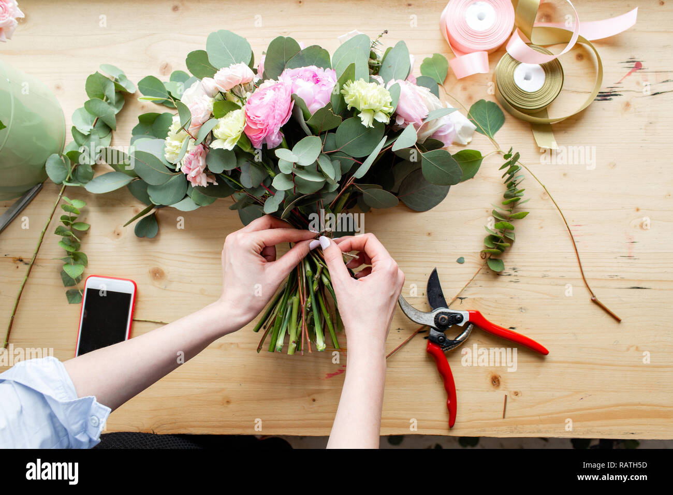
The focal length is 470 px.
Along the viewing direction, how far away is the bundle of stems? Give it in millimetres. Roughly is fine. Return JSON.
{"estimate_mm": 612}
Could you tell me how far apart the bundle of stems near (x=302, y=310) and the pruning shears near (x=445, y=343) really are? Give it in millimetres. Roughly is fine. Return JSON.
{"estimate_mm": 203}
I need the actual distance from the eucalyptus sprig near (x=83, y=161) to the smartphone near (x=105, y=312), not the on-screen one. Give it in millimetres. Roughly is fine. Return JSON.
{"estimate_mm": 217}
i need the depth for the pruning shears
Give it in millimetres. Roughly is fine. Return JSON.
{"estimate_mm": 639}
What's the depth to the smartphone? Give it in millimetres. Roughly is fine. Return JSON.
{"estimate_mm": 672}
